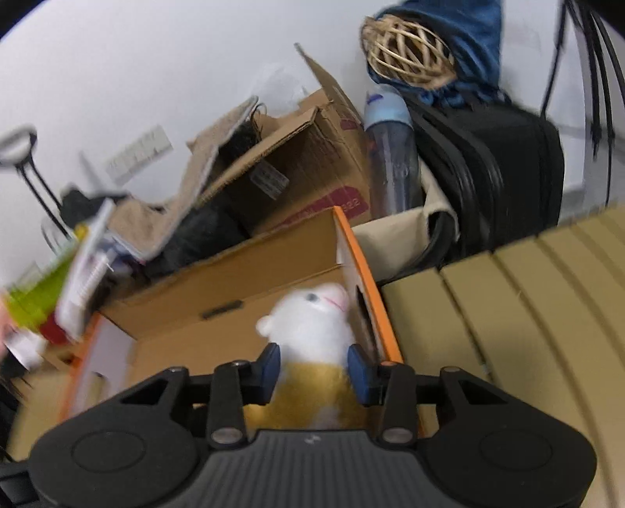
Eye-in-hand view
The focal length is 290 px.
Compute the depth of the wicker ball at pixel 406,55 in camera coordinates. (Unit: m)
0.434m

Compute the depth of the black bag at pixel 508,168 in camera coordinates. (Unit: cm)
36.3cm

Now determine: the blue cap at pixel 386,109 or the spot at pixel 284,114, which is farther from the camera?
The spot at pixel 284,114

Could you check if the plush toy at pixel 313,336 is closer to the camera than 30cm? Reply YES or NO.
YES

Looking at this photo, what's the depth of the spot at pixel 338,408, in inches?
5.0in

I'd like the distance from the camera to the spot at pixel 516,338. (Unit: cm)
17.8cm

